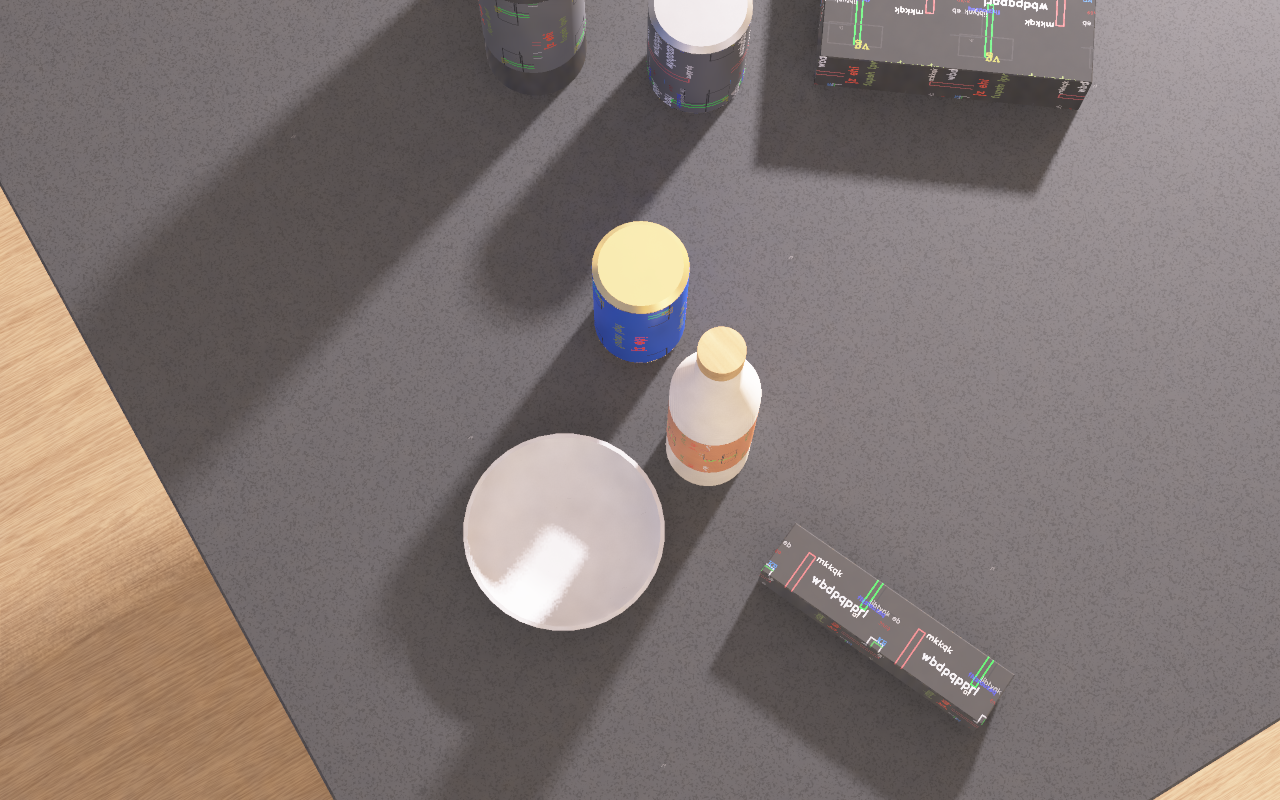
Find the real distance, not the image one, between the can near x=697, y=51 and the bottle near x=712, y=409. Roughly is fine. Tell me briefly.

My estimate is 28 cm.

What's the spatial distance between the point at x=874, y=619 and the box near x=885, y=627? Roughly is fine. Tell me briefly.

Estimated: 1 cm.

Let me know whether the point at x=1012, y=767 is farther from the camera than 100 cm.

Yes.

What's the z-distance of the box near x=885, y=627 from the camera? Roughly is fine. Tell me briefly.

About 140 cm.

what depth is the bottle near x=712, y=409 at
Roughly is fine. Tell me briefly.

Approximately 130 cm.

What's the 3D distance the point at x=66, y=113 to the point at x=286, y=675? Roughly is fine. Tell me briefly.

46 cm or so.

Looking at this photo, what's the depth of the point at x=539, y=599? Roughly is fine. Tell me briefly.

Depth: 143 cm.

